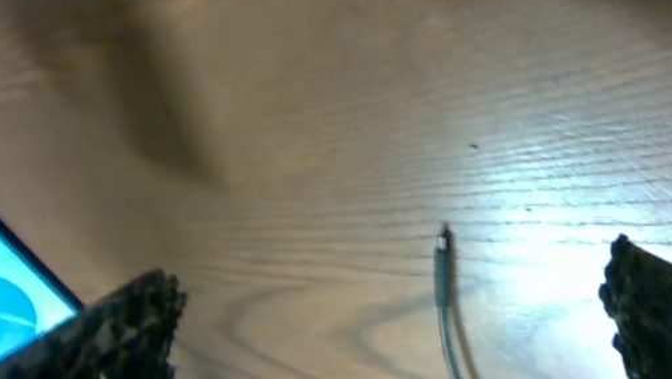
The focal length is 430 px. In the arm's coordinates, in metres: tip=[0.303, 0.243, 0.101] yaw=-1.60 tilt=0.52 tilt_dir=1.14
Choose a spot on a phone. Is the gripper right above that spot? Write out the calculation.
Phone: pixel (13, 299)
Where the gripper would land: (495, 164)
Gap right in the image ≈ -0.175 m
Gap up in the image ≈ -0.056 m
Image right, in the arm's axes = (cos(yaw), sin(yaw)) = (cos(-1.60), sin(-1.60)) = (-0.029, -1.000)
Image up, in the arm's axes = (-sin(yaw), cos(yaw)) = (1.000, -0.029)
Move = gap right × image right + gap up × image up = -0.175 × (-0.029, -1.000) + (-0.056) × (1.000, -0.029) = (-0.051, 0.177) m
Target = tip + move = (0.303, 0.243) + (-0.051, 0.177) = (0.252, 0.420) m
Distance to move = √((-0.051)² + 0.177²) = 0.184 m
Lined up (within 0.02 m)? 0.184 ≥ 0.02, so no
